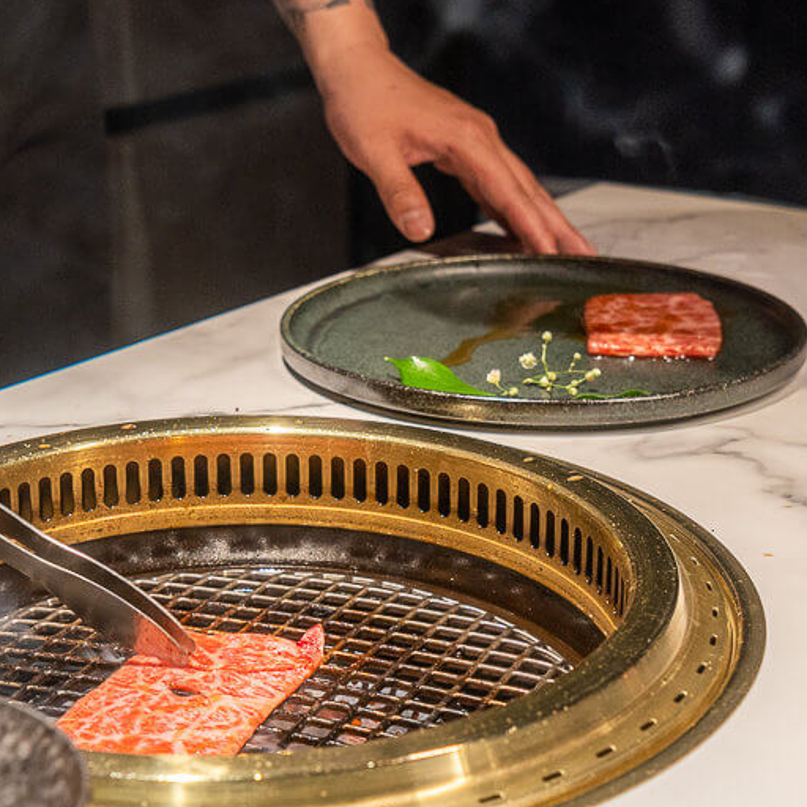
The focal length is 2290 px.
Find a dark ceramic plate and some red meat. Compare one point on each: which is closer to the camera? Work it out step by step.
Dark ceramic plate: at (516, 325), depth ≈ 102.7 cm
Red meat: at (194, 695), depth ≈ 70.7 cm
Comparison: 70.7 < 102.7
Answer: red meat
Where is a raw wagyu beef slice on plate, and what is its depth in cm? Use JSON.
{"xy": [651, 325], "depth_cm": 98.6}
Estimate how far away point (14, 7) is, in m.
1.37
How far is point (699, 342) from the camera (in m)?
0.97
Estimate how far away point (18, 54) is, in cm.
138.1
